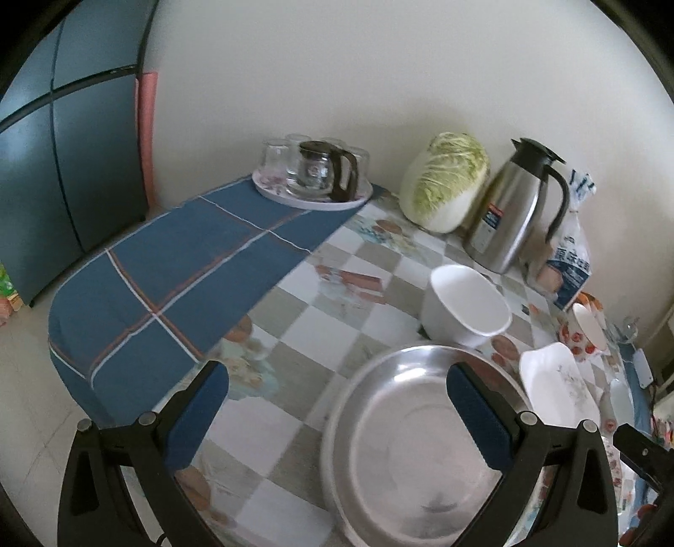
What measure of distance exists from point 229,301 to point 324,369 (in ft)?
0.439

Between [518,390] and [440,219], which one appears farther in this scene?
[440,219]

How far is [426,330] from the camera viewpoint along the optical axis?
299mm

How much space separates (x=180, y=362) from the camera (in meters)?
0.213

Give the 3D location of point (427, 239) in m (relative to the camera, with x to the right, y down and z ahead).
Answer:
(0.177, -0.096, 0.473)

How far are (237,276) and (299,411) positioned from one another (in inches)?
7.33

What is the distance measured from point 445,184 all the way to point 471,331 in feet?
0.938

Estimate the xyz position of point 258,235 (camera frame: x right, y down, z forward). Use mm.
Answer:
(-119, -82, 379)

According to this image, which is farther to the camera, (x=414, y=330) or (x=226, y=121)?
(x=226, y=121)

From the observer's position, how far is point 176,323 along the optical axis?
0.794 ft

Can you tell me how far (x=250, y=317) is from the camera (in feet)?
0.890

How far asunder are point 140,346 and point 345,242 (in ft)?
1.063

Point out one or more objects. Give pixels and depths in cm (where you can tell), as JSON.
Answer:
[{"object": "napa cabbage", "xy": [442, 181], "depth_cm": 39.8}, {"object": "glass pot", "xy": [312, 177]}, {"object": "steel thermos jug", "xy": [514, 206], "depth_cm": 37.0}]

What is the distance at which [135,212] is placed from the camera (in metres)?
0.991

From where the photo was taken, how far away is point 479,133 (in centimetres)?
43.9

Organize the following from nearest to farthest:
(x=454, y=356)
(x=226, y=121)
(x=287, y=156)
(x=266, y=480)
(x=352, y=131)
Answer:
1. (x=266, y=480)
2. (x=454, y=356)
3. (x=287, y=156)
4. (x=352, y=131)
5. (x=226, y=121)

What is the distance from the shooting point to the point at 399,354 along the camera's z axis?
23.5 cm

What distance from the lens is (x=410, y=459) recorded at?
188 millimetres
